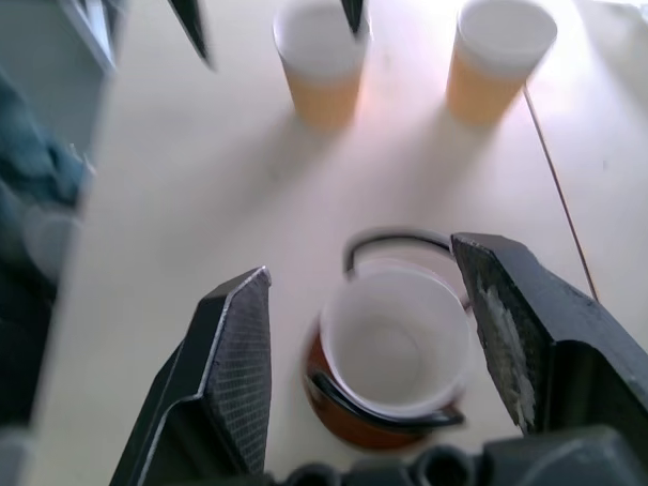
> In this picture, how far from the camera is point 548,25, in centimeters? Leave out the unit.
31.6
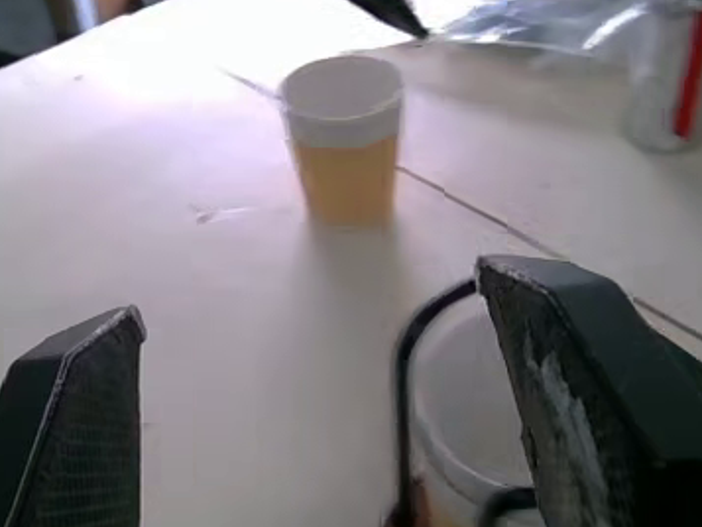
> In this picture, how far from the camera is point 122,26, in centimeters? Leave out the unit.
71.4
